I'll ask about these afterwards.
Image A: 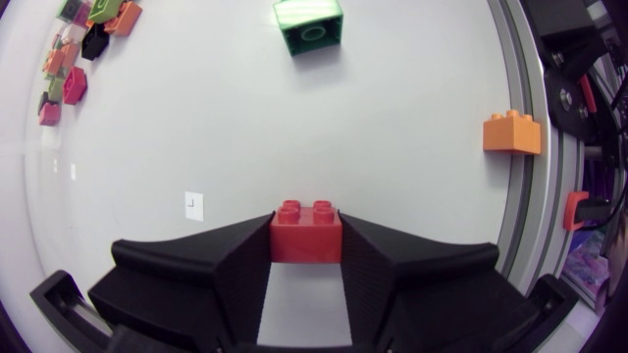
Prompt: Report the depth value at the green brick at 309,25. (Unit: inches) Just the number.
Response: 3.9

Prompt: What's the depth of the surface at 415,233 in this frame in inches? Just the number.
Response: 4.6

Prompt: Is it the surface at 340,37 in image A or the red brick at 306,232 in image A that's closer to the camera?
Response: red brick at 306,232 in image A

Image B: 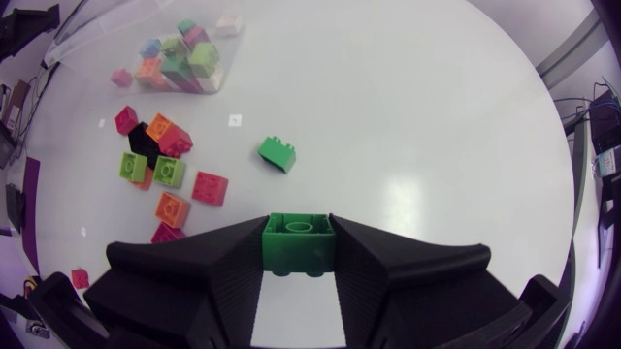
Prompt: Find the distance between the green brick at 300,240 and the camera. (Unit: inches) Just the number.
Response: 3.4

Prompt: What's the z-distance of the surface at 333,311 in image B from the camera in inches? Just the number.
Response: 7.8

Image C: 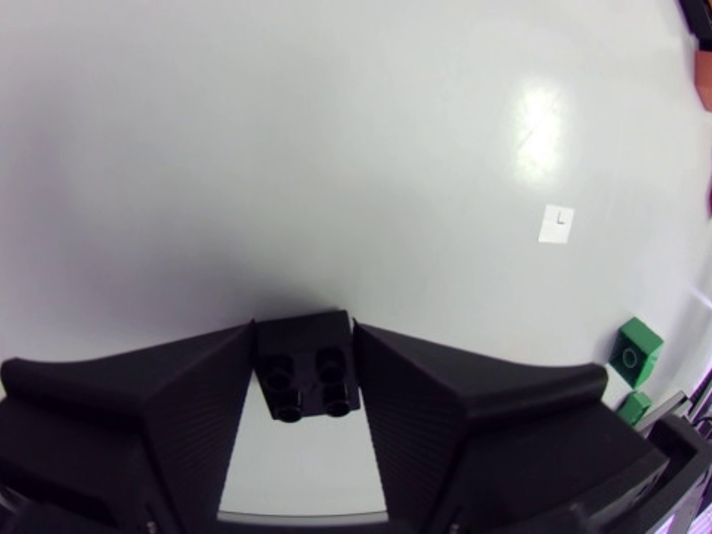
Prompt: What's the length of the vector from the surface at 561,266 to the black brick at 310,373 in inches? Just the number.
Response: 4.5

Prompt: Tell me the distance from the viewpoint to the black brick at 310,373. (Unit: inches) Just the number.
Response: 4.0

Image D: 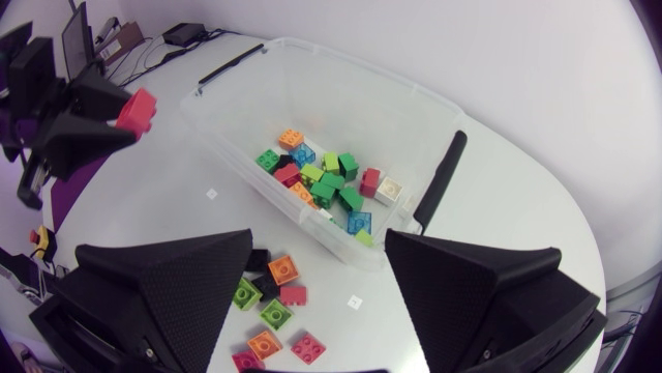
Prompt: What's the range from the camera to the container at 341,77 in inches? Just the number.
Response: 11.3

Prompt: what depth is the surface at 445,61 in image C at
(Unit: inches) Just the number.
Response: 3.4

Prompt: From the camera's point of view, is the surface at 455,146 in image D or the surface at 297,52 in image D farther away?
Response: surface at 297,52 in image D

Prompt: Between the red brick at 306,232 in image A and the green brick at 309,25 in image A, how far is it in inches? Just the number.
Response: 4.0

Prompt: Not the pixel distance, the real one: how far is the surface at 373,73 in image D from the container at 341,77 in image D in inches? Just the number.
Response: 1.9

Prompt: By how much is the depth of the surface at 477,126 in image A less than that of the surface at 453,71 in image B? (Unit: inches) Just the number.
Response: 6.0

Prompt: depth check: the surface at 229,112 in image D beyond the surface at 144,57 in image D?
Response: no

